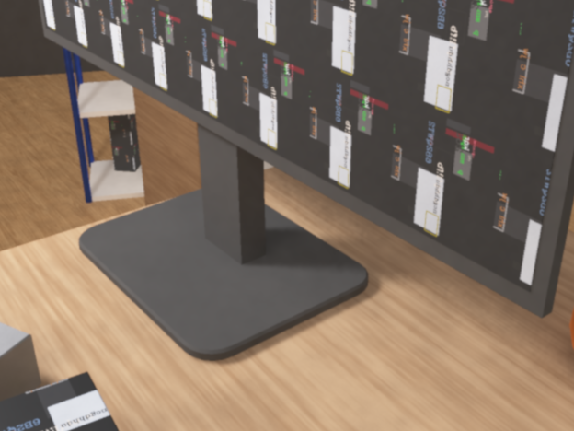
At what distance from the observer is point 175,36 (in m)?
0.600

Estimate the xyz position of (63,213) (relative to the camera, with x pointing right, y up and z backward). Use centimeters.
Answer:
(-64.6, 0.7, -227.5)

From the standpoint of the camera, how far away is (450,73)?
0.394m

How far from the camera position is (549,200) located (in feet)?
1.216

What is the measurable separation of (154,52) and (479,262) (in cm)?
33.7

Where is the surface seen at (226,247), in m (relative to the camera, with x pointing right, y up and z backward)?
(-0.050, -0.027, -0.662)

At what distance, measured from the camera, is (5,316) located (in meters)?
0.609

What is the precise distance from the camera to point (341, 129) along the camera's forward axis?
1.560ft

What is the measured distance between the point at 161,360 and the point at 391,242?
0.240 meters

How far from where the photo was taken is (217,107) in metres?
0.583

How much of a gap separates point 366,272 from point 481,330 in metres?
0.102

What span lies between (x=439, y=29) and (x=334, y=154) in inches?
4.76

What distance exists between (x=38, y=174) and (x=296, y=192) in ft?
6.199

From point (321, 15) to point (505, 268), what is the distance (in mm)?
177

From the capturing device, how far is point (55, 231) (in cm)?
218.5

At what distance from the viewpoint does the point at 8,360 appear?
0.506 metres

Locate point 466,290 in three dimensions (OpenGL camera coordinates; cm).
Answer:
(14.3, -6.0, -63.5)

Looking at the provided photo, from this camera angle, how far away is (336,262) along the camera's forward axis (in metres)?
0.653
